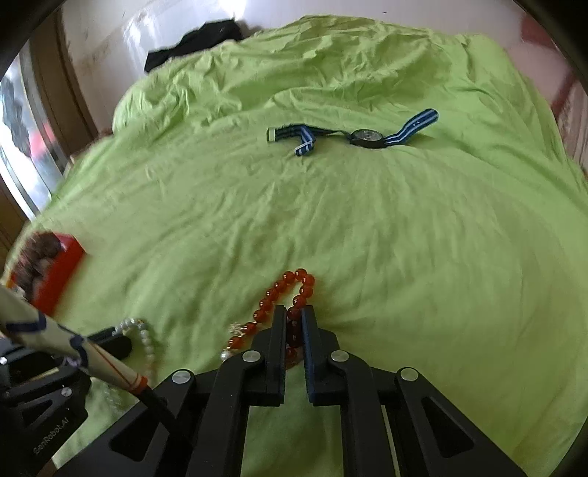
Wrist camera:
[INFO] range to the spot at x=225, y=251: 15.9 cm.
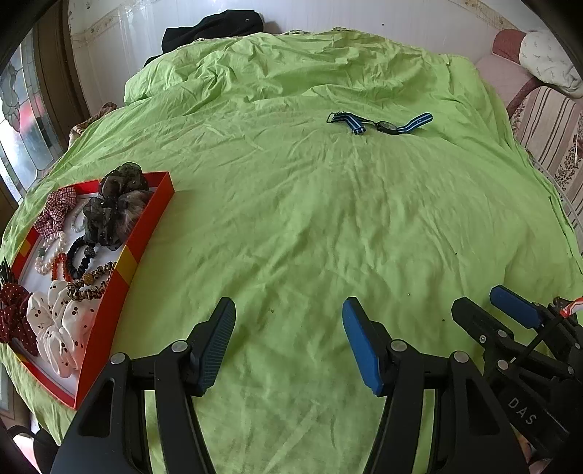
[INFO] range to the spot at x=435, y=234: 20.7 cm.
